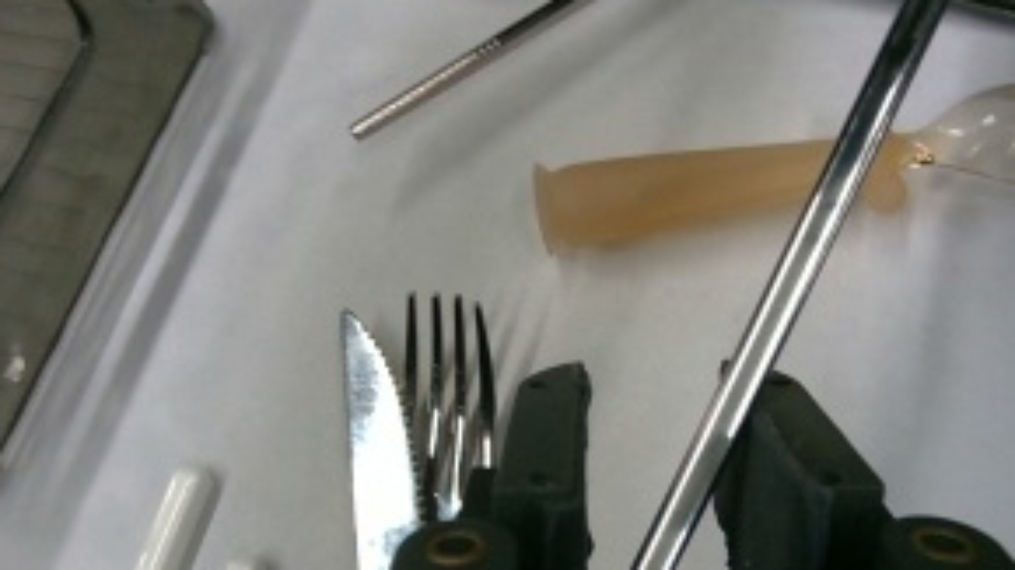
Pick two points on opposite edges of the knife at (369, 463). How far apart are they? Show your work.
Real size ≈ 1.4 cm
Edge pixels: (347, 466), (409, 459)
Apparent size = √((409 - 347)² + (466 - 459)²) = 62 px
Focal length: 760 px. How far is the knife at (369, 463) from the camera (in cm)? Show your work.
Distance = focal length · real size / apparent size = 760 · 1.4 / 62 = 17.2 cm
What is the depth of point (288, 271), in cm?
18.8
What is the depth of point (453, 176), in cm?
19.1
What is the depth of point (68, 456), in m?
0.180
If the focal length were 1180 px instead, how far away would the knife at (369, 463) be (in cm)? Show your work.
Distance = focal length · real size / apparent size = 1180 · 1.4 / 62 = 26.6 cm
